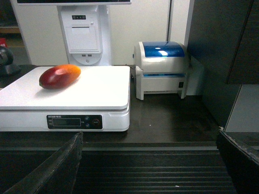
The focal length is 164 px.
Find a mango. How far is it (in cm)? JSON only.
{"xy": [60, 76], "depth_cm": 41.6}
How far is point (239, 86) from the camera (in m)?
0.342
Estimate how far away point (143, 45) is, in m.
0.549
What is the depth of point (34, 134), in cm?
41.2
